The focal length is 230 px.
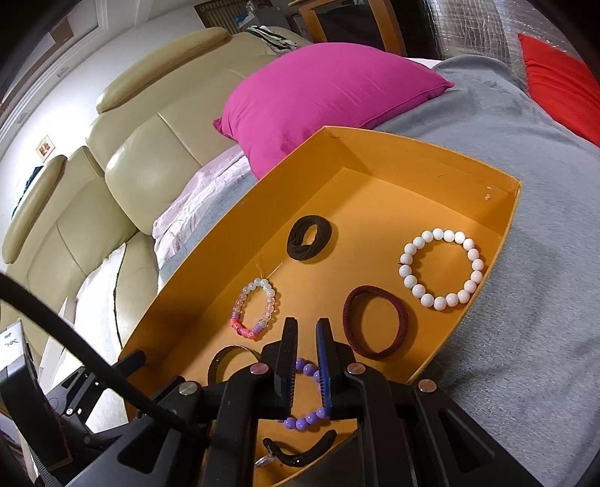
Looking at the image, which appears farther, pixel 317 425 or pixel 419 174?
pixel 419 174

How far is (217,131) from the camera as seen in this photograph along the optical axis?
18.64 inches

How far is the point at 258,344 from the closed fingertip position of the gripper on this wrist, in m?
0.07

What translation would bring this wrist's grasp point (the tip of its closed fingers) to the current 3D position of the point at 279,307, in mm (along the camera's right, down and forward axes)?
(-22, 1, 66)

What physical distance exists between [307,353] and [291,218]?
148 mm

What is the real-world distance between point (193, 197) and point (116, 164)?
300 mm

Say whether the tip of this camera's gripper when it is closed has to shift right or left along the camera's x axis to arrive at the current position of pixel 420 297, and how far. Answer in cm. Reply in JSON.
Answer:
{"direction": "right", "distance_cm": 8.0}

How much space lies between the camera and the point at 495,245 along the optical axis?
0.448ft

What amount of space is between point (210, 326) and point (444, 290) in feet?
0.72

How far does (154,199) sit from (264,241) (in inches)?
16.43

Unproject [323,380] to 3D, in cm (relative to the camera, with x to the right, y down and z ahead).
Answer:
(0.7, 4.2, 7.5)

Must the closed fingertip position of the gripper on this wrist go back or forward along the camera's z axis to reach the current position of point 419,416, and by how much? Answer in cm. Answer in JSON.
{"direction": "back", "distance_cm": 7.6}

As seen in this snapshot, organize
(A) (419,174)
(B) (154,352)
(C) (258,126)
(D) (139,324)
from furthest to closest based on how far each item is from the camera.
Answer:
(C) (258,126)
(B) (154,352)
(D) (139,324)
(A) (419,174)

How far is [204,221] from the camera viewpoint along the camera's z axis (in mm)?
337

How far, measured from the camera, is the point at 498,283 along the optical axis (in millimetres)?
130

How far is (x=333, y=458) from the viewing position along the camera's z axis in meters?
0.11

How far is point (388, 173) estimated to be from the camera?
20.6 cm

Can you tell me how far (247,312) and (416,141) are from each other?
20.8 centimetres

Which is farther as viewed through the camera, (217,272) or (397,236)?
(217,272)

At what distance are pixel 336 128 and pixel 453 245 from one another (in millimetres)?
157

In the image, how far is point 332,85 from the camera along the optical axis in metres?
0.26

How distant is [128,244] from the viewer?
0.54 m

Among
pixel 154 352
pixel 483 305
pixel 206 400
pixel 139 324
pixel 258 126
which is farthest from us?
pixel 258 126

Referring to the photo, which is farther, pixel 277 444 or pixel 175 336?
pixel 175 336

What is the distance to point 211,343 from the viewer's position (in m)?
0.21

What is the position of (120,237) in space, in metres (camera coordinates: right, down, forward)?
(-0.577, -0.084, 0.554)

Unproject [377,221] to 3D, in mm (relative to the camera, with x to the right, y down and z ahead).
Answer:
(66, -38, 198)
